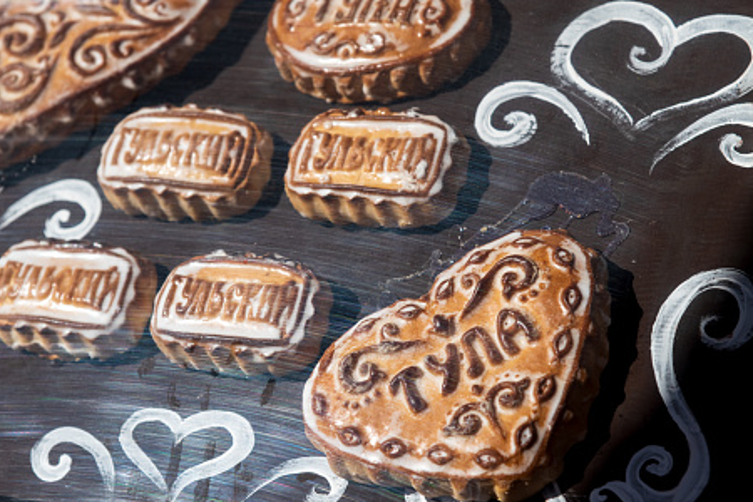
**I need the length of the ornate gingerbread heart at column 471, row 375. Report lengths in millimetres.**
130

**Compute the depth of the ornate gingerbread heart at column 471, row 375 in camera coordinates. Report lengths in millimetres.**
533

